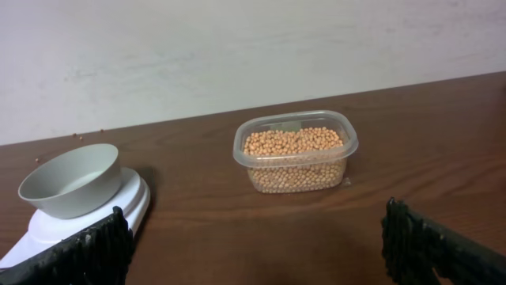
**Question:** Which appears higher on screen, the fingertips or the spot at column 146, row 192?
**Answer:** the spot at column 146, row 192

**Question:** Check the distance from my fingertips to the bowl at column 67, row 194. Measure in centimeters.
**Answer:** 28.5 cm

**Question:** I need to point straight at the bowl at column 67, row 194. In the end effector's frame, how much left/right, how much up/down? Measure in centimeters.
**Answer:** left by 20.9 cm / down by 10.3 cm

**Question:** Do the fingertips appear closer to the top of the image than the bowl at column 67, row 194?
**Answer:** no

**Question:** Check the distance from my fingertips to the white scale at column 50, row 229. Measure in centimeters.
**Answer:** 33.9 cm

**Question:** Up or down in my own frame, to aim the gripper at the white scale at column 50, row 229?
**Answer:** down

